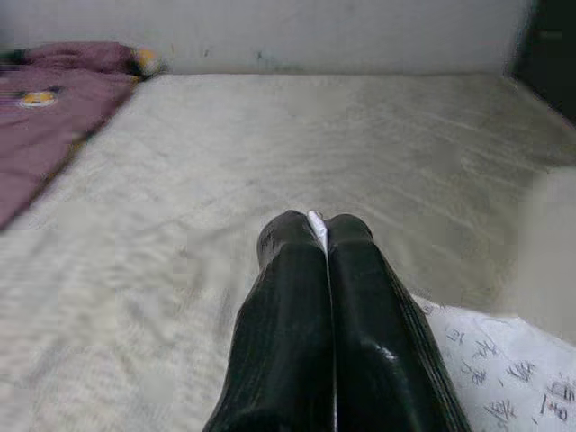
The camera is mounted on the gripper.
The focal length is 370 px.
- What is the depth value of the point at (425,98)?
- Approx. 103.3 cm.
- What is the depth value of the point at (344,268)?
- Approx. 7.1 cm.
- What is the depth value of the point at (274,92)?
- Approx. 109.2 cm.
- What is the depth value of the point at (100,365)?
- Approx. 45.7 cm.
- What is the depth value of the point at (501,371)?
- Approx. 9.5 cm.
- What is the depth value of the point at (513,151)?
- Approx. 82.0 cm.
